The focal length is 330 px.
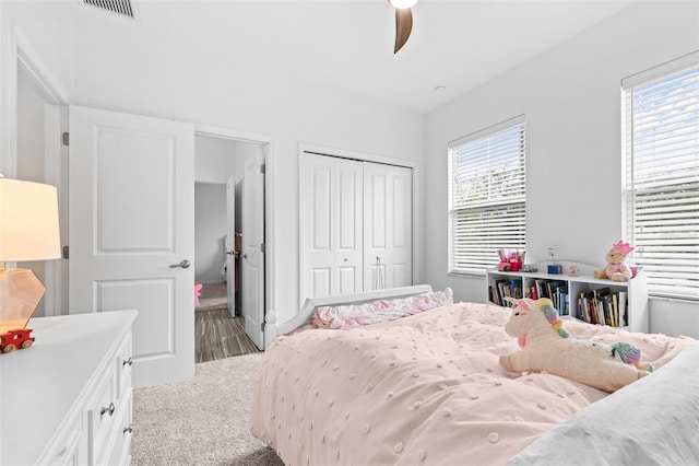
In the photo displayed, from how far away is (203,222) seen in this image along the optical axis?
24.2ft

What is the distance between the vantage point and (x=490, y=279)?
10.3 feet

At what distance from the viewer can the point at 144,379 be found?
8.15 feet

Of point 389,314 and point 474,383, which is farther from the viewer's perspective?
point 389,314

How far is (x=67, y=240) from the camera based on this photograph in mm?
2359

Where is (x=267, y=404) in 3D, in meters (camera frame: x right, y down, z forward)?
(-0.36, 0.75, 1.45)

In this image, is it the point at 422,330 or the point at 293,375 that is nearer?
the point at 293,375

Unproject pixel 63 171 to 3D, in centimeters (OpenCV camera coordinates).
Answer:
(-205, -44, 237)

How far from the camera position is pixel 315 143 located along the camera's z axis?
351 centimetres

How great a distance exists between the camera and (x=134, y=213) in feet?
8.29

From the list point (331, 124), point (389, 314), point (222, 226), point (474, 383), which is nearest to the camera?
point (474, 383)

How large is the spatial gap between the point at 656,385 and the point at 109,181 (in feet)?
10.2

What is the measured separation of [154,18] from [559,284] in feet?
12.5

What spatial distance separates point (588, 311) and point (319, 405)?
7.47ft

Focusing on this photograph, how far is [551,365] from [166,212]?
2.70 metres

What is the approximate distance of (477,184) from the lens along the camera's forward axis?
368cm

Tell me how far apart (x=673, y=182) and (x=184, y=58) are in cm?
388

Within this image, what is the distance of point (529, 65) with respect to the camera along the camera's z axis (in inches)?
122

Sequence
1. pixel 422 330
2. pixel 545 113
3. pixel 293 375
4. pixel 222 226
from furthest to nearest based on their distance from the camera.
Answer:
pixel 222 226
pixel 545 113
pixel 422 330
pixel 293 375

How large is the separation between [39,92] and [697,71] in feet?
14.1

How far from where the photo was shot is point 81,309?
7.70 feet

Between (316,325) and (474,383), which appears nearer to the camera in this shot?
(474,383)

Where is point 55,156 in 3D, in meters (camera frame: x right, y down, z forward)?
(-2.09, -0.54, 2.34)
